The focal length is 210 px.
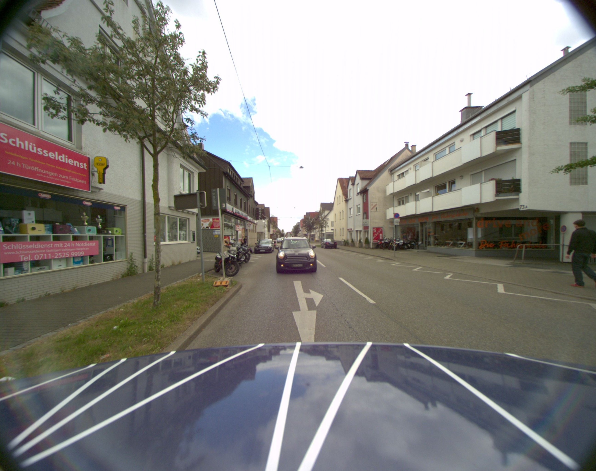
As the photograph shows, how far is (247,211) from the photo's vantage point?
103ft

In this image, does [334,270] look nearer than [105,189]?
No

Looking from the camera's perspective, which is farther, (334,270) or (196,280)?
(334,270)

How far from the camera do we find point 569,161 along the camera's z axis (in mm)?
10681

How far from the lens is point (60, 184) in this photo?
5.31 m

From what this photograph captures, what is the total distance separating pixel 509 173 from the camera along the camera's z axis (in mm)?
11953

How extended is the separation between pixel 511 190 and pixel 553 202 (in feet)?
6.06

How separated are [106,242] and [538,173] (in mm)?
19441

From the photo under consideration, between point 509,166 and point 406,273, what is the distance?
947 cm

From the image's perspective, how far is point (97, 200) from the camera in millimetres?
6673

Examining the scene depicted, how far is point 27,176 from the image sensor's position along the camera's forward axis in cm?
462

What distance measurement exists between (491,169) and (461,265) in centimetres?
682

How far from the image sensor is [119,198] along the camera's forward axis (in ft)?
24.8

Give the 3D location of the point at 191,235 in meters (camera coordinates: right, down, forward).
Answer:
(-6.74, -0.16, 13.08)

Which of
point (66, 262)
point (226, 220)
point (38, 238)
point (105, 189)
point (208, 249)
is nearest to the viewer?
point (38, 238)

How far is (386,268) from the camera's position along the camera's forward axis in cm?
1109

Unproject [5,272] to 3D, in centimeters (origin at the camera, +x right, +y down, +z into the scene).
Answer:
(-690, 82, 492)

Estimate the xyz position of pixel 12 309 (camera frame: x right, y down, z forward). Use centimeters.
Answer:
(-627, 156, 458)

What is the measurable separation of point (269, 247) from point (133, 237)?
13735mm

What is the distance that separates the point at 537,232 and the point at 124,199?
2512 centimetres

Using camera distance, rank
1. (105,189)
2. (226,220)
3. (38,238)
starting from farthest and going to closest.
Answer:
(226,220) → (105,189) → (38,238)

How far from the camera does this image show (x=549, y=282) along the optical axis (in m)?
6.93

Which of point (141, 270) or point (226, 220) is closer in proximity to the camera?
point (141, 270)
